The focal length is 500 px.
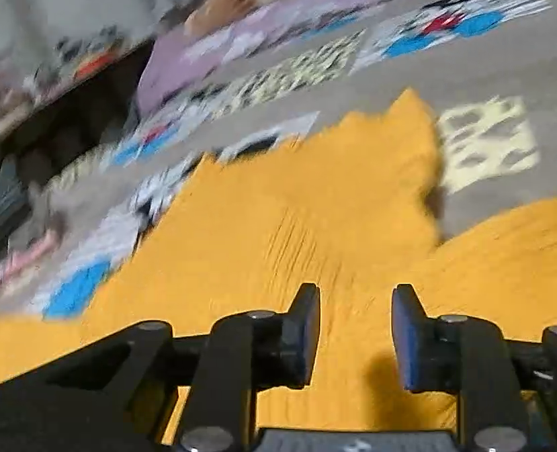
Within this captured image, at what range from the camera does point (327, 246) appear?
278 millimetres

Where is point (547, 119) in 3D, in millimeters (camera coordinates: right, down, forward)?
(188, -73, 309)

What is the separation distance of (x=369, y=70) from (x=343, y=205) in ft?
1.157

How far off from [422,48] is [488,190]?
1.245 ft

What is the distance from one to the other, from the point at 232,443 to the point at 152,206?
1.661 feet

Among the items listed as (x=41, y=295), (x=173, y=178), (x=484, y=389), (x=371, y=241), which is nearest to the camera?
(x=484, y=389)

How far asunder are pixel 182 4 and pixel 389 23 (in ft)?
4.236

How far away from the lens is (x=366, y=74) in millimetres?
595

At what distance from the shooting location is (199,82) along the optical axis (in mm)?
1237

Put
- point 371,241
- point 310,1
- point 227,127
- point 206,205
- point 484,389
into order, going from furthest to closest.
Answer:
point 310,1 > point 227,127 > point 206,205 > point 371,241 > point 484,389

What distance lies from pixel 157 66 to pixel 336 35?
94.0cm

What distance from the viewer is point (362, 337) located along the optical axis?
0.677 feet

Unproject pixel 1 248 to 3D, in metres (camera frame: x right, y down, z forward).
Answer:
(-0.404, 0.040, 0.646)

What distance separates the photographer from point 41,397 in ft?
0.214

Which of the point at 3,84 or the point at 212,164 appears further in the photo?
the point at 3,84

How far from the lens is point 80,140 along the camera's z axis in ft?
7.945

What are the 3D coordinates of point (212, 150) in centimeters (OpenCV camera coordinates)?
(-8.4, -9.3, 62.4)

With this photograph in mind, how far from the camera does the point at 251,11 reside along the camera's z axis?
4.689ft

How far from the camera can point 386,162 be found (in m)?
0.334

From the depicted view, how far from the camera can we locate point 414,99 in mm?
400

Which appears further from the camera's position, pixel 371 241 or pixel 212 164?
pixel 212 164

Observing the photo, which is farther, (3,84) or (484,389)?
(3,84)

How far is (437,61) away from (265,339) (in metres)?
0.499
